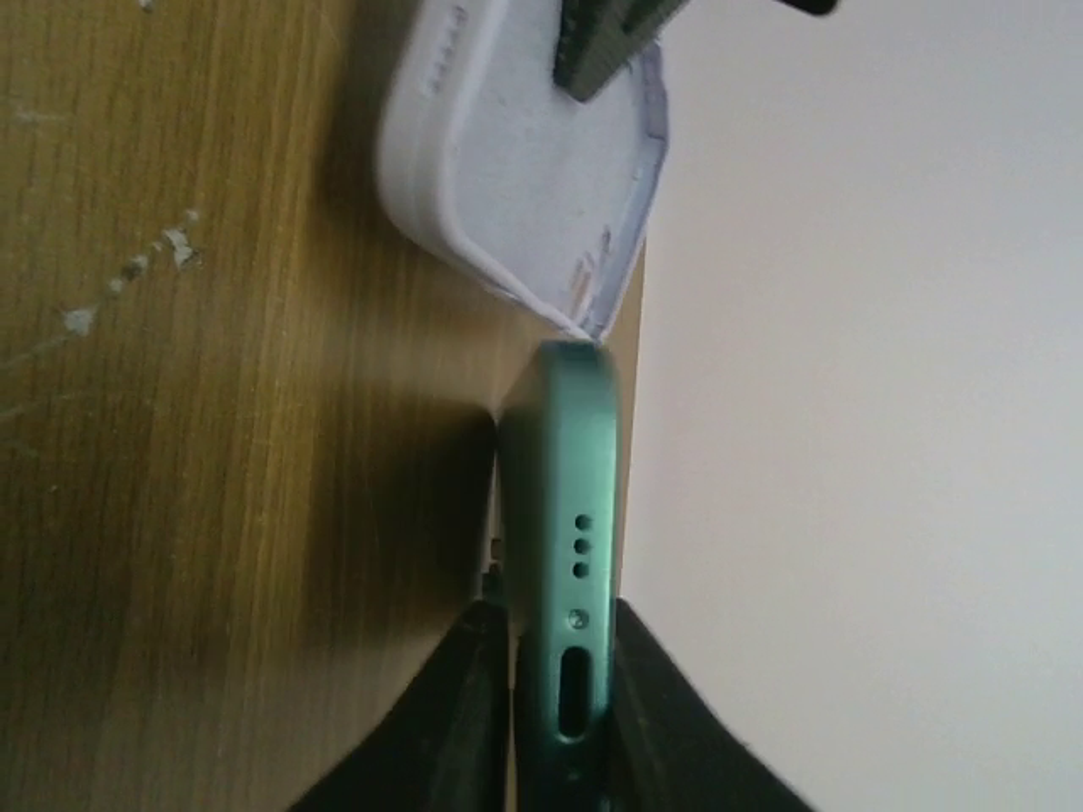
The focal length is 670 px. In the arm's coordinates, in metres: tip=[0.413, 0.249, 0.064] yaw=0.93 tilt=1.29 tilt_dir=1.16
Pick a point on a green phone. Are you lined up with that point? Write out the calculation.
Green phone: at (559, 457)
Going straight down, the gripper lands at: (255, 589)
Gap right in the image ≈ -0.015 m, ignoring height (the point only appears right of the landing spot because of the viewpoint)
Gap up in the image ≈ 0.032 m
Image right, in the arm's axes = (cos(yaw), sin(yaw)) = (cos(0.93), sin(0.93)) = (0.598, 0.802)
Image up, in the arm's axes = (-sin(yaw), cos(yaw)) = (-0.802, 0.598)
Move = gap right × image right + gap up × image up = -0.015 × (0.598, 0.802) + 0.032 × (-0.802, 0.598) = (-0.035, 0.007) m
New position = tip + move = (0.413, 0.249) + (-0.035, 0.007) = (0.378, 0.256) m
Distance to move = √((-0.035)² + 0.007²) = 0.036 m
Lined up (within 0.02 m)? 0.036 ≥ 0.02, so no
